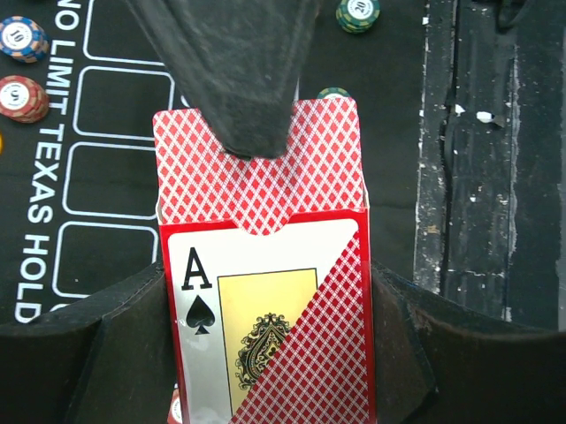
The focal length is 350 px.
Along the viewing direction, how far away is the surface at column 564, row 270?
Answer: The surface at column 564, row 270 sits about 357 mm away.
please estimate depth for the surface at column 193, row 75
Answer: It's 67 mm away.
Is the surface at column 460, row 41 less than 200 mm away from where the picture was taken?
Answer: No
